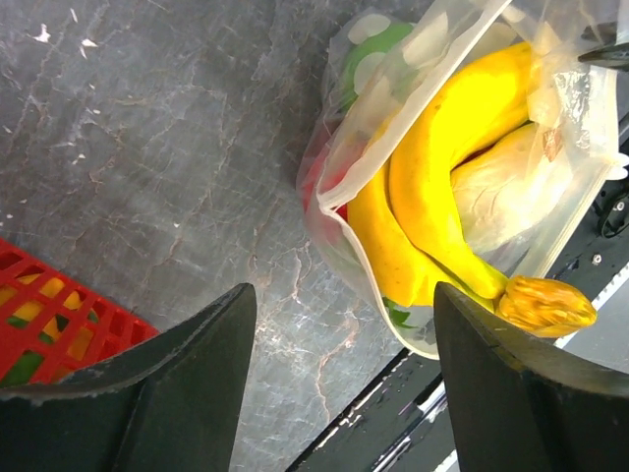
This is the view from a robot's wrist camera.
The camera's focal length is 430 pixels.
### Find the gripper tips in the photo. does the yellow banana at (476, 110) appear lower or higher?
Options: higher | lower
higher

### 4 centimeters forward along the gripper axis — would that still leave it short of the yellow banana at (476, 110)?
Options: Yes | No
Yes

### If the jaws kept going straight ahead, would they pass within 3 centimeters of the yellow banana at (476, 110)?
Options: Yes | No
No

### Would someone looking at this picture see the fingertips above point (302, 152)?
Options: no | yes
no

